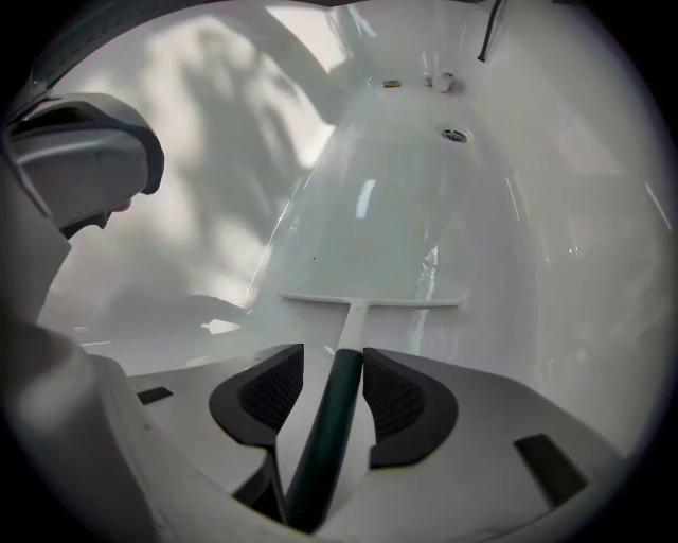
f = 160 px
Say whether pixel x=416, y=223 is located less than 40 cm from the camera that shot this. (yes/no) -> yes
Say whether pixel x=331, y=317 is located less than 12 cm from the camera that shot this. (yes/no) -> no
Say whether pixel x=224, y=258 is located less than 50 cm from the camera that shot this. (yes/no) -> yes
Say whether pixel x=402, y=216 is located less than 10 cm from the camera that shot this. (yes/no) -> no
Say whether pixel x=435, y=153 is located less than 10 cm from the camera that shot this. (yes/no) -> no
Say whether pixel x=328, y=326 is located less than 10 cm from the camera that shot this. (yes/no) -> no
